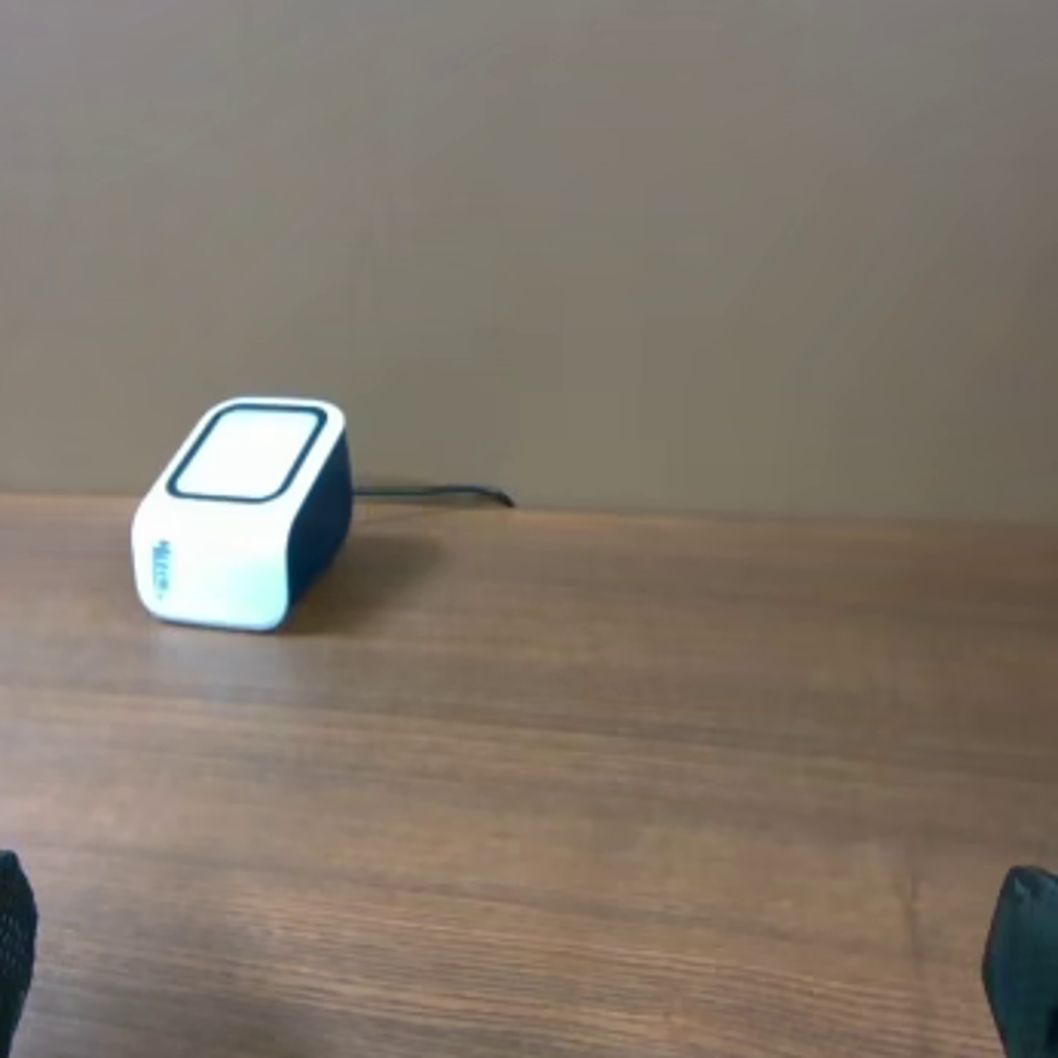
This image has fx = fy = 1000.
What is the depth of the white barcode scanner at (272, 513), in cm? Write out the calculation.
Real span ≈ 11.2 cm
Edges: (136, 513), (350, 513)
Span in pixels = 350 - 136 = 214 px
Distance = focal length · real span / span in pixels = 1000 · 11.2 / 214 = 52.3 cm
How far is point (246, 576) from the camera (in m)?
0.498
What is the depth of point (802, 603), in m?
0.513
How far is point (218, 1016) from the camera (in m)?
0.301
